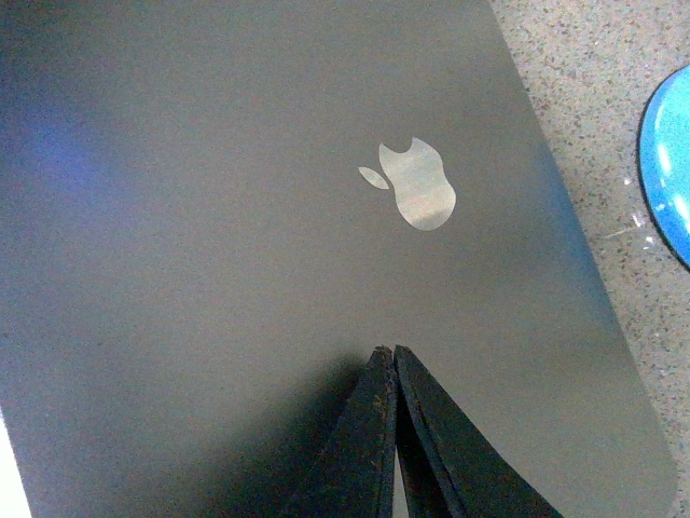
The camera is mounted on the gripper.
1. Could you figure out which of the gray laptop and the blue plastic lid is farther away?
The blue plastic lid.
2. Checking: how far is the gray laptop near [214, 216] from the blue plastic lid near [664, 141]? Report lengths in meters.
0.237 m.
